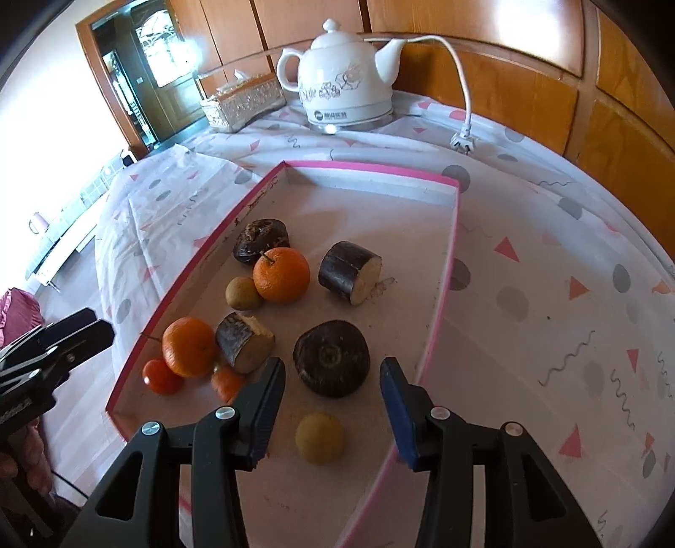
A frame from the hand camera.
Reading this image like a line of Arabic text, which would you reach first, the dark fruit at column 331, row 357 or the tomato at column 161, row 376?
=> the dark fruit
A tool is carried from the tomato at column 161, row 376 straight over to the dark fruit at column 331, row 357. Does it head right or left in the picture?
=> right
